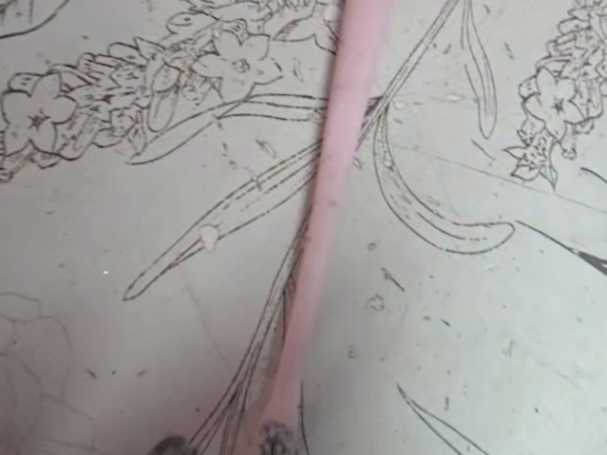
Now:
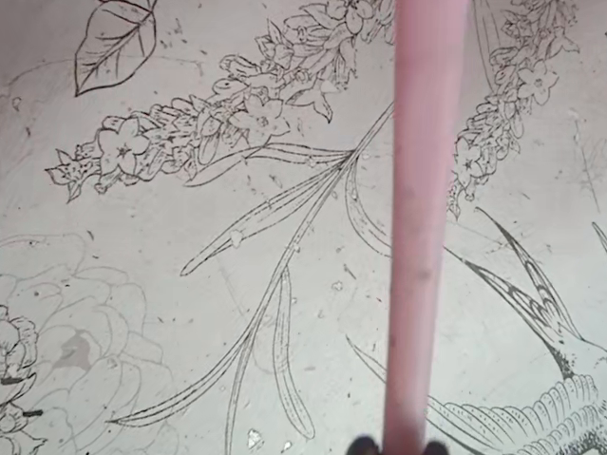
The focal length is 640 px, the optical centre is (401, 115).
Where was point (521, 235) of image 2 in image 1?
out of view
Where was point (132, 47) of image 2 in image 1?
out of view
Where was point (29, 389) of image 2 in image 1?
out of view
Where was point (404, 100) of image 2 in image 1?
moved
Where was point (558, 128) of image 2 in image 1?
out of view
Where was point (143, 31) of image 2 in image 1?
out of view
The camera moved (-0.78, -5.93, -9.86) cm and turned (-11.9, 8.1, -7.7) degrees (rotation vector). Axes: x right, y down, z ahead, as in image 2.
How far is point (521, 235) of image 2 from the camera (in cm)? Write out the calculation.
Same point in image 1: out of view, so can't triangulate
Depth by eye ≈ 29.9 cm
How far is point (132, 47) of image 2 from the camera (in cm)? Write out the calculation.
Same point in image 1: out of view, so can't triangulate
Depth by eye ≈ 25.1 cm
